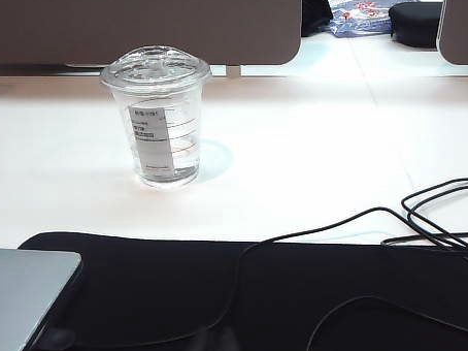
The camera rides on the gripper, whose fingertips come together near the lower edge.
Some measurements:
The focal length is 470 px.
Question: Robot, how far are your fingertips from the cup at (154, 82)?
A: 134.0 cm
B: 52.6 cm
C: 32.9 cm
D: 83.9 cm
Answer: C: 32.9 cm

